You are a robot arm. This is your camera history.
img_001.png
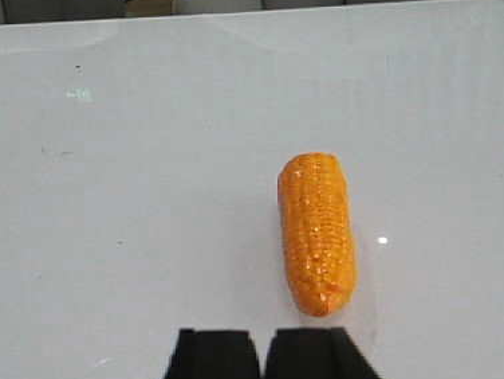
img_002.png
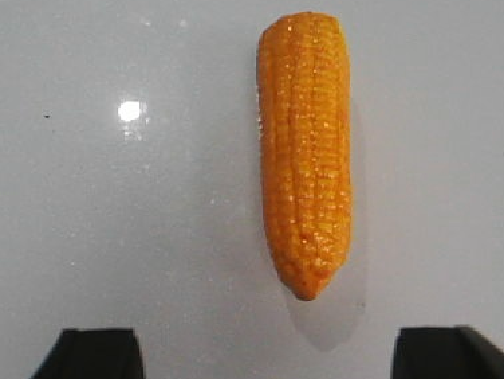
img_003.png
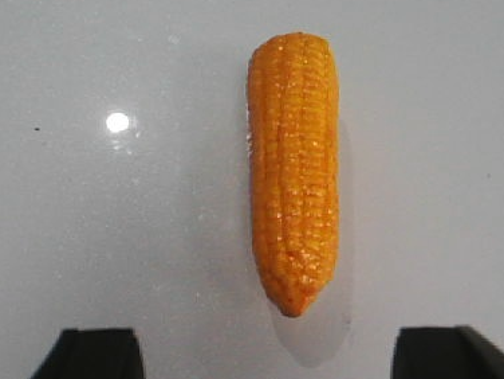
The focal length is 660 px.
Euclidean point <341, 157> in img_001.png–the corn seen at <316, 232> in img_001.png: 16.5 centimeters.
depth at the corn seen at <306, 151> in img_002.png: 28.4 centimeters.
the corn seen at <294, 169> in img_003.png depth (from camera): 28.7 centimeters.
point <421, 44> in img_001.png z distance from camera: 72.0 centimeters.
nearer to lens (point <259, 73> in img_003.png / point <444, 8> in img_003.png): Point <259, 73> in img_003.png.
